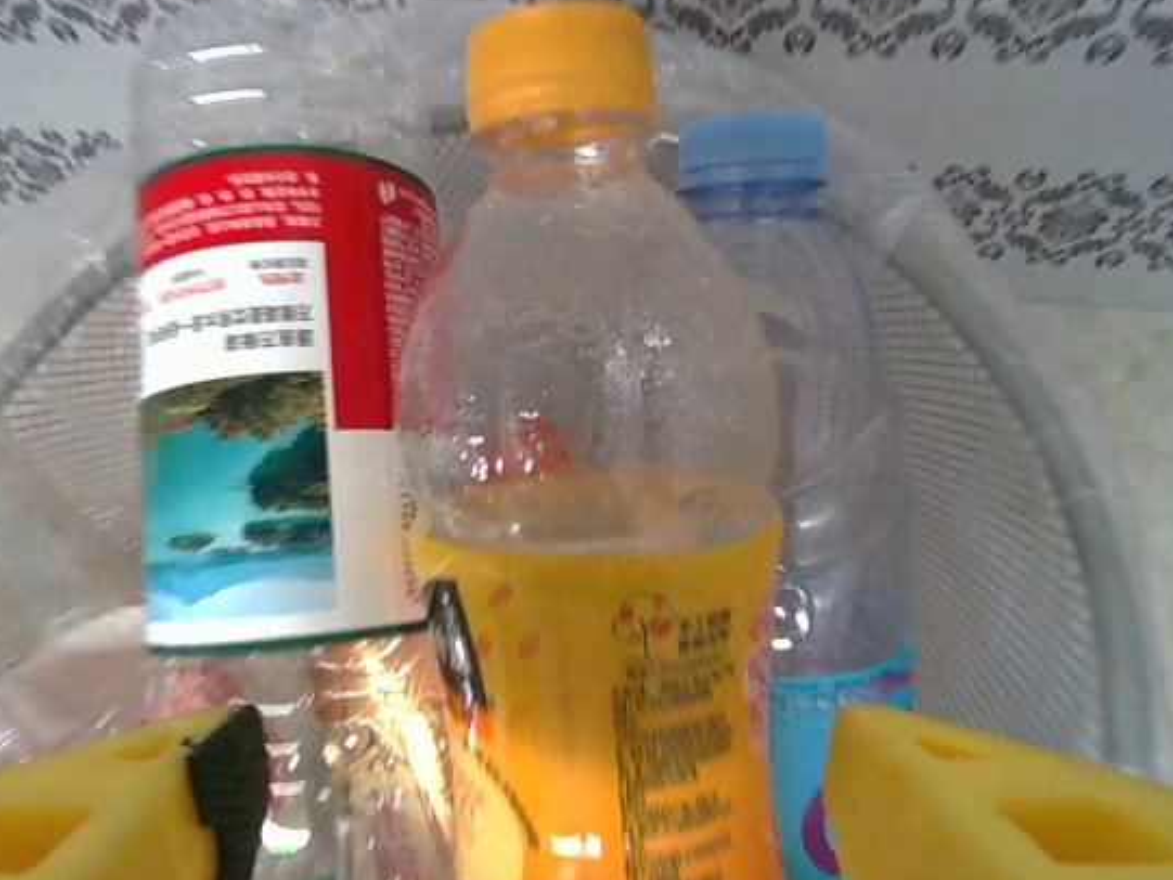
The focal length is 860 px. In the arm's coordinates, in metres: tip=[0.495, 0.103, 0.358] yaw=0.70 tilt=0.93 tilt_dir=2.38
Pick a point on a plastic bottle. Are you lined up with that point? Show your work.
Plastic bottle: at (282, 113)
Spot straight below the gripper: (576, 775)
Offset right in the image ≈ -0.054 m
Offset up in the image ≈ 0.120 m
Image right, in the arm's axes = (cos(yaw), sin(yaw)) = (cos(0.70), sin(0.70)) = (0.765, 0.644)
Image up, in the arm's axes = (-sin(yaw), cos(yaw)) = (-0.644, 0.765)
Move = offset right · image right + offset up · image up = -0.054 · (0.765, 0.644) + 0.120 · (-0.644, 0.765) = (-0.119, 0.057) m
New position = tip + move = (0.495, 0.103) + (-0.119, 0.057) = (0.376, 0.160) m
Length of the move = √((-0.119)² + 0.057²) = 0.132 m
Lined up (within 0.02 m)? 0.132 ≥ 0.02, so no
